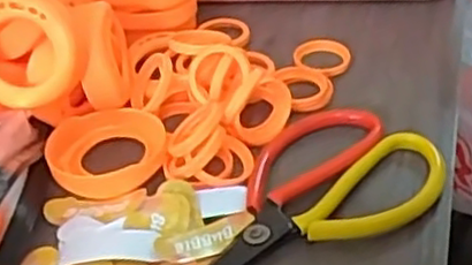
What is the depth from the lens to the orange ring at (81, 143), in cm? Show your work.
Opposite edges: (43, 153), (166, 153)
Actual span across the view ≈ 6.3 cm
Apparent span = 166 - 43 = 123 px
Focal length ≈ 780 px
Distance = focal length × actual span / apparent span = 780 × 6.3 / 123 = 40.0 cm
